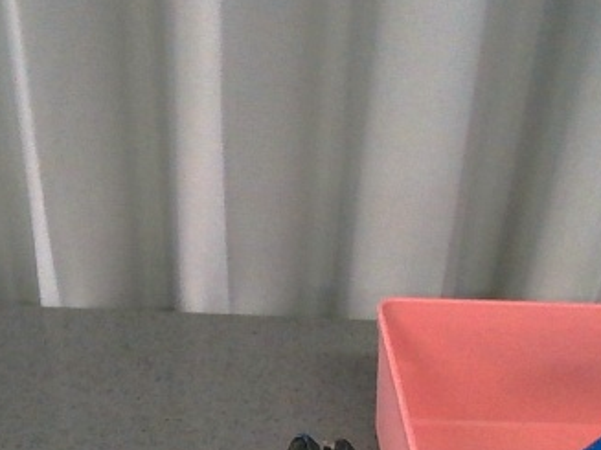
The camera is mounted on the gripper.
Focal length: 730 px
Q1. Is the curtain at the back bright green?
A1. No, it's pale gray.

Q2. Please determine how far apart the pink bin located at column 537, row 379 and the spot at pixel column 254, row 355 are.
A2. Approximately 230mm.

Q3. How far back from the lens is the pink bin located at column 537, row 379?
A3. 546mm from the camera.

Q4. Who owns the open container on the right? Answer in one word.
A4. Unknown

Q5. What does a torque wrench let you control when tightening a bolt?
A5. How tightly it's turned

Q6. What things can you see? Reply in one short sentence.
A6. I see a pale curtain, a speckled gray surface, a pinkish-red bin, a bit of something blue, and small dark tips at the bottom edge.

